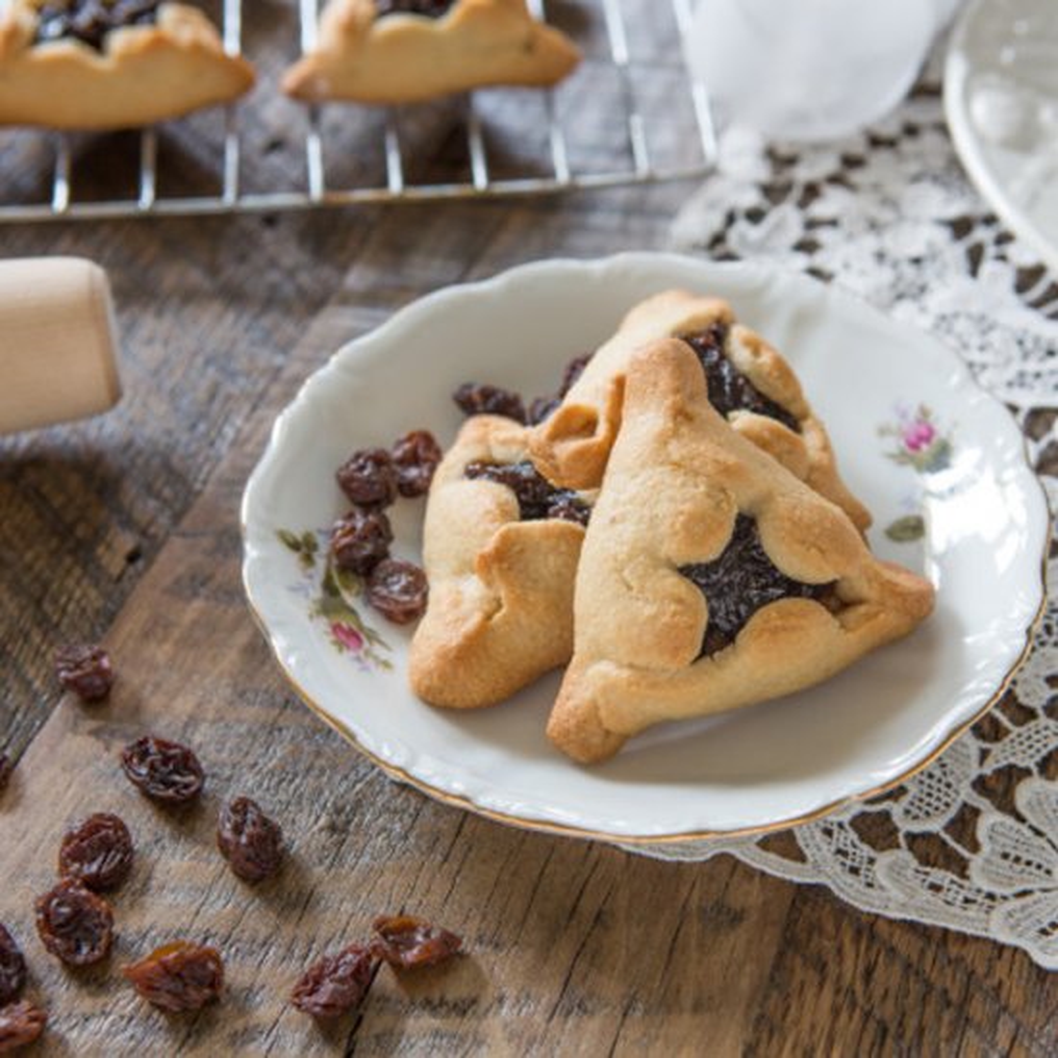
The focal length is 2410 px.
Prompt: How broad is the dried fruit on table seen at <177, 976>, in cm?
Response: 1.3

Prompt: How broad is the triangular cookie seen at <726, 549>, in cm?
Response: 6.7

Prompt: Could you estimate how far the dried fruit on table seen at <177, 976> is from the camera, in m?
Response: 0.430

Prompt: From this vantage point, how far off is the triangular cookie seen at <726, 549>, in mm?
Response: 450

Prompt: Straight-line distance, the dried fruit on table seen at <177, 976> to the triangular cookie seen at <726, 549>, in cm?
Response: 12.7

